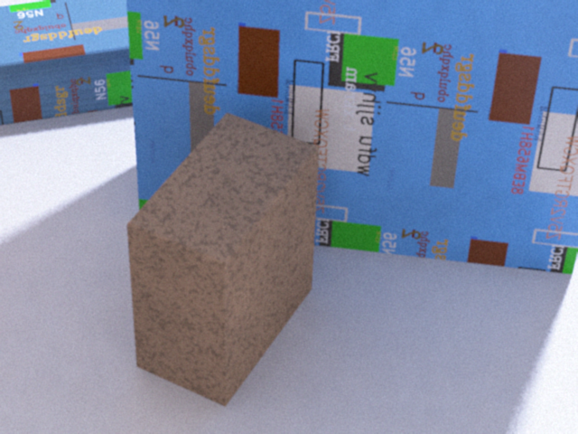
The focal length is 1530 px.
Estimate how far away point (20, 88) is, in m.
0.695
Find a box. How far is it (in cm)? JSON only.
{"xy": [223, 257], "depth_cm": 53.8}
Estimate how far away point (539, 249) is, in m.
0.639
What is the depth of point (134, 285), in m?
0.571
